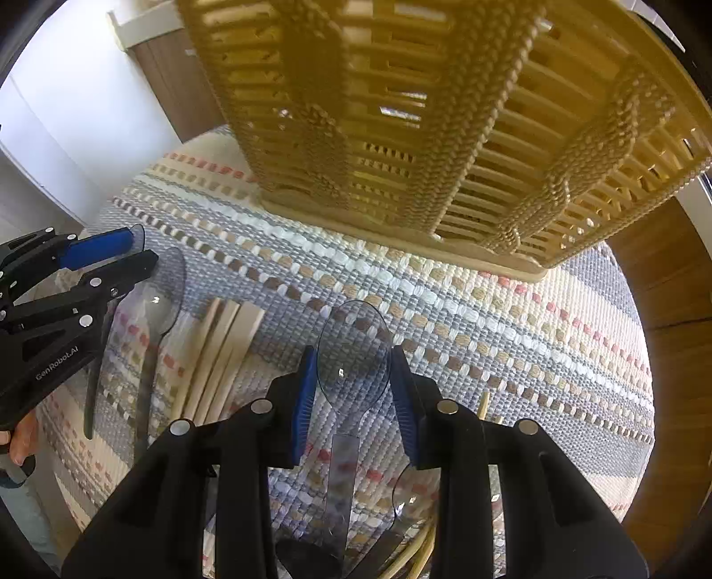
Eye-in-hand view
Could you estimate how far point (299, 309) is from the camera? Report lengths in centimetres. Somewhere near 12.4 centimetres.
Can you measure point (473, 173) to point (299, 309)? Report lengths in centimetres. It's about 9.2 centimetres.
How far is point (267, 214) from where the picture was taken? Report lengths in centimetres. The depth is 13.7 centimetres.
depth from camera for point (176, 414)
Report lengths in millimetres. About 107 millimetres.
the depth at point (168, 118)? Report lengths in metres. Close to 0.349 metres.
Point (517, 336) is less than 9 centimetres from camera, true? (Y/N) N
